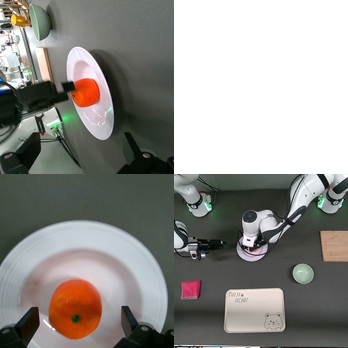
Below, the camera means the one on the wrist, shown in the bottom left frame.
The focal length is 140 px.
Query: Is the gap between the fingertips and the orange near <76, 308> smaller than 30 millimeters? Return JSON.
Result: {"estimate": true}
